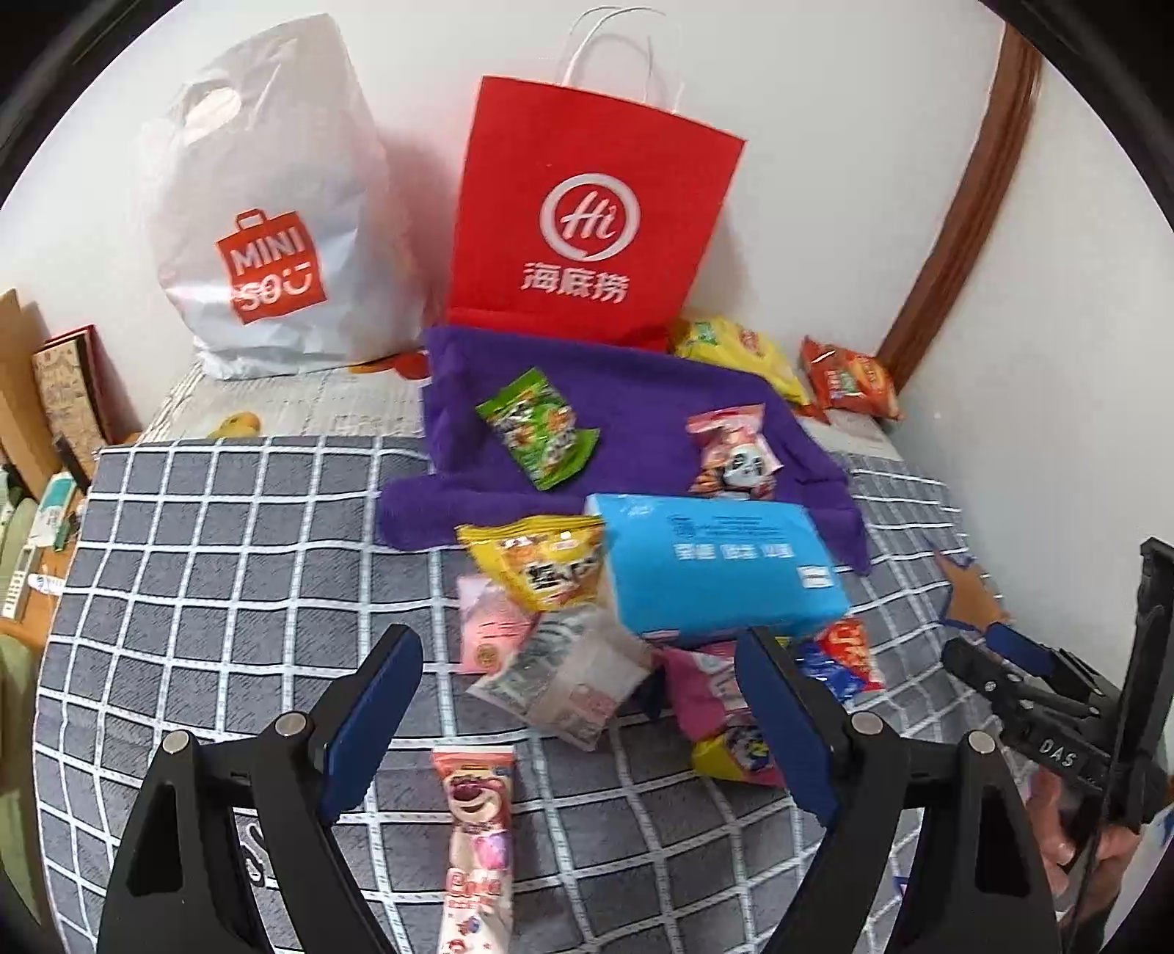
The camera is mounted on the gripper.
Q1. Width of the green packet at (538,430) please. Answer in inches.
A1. Around 2.1 inches across.

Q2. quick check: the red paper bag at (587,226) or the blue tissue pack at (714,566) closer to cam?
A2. The blue tissue pack is closest.

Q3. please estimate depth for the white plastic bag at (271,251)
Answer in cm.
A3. 25.0 centimeters.

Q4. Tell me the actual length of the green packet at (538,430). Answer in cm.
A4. Around 7.9 centimeters, longest side.

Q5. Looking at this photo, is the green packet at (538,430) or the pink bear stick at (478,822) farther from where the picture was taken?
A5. The green packet is the farther one.

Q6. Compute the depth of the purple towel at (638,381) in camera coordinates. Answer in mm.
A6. I'd estimate 424 millimeters.

